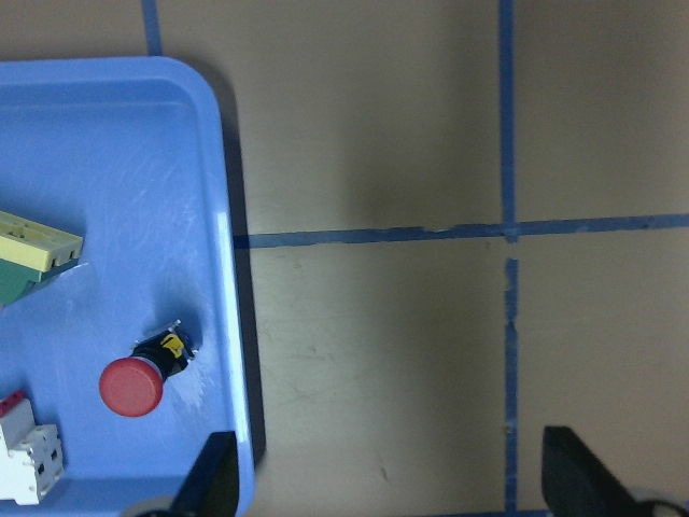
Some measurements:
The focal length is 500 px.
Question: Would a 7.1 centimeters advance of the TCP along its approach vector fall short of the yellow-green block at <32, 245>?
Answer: yes

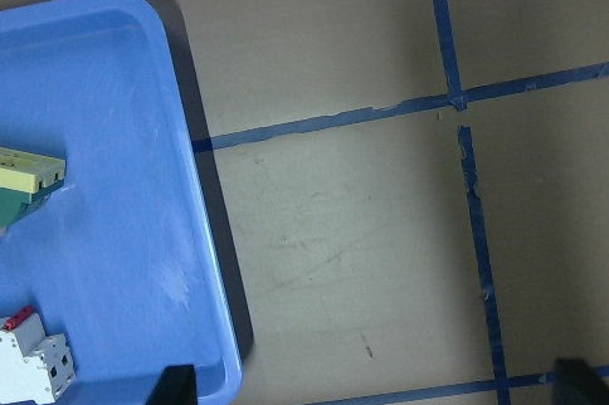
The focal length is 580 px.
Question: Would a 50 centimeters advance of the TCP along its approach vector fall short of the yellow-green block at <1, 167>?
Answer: no

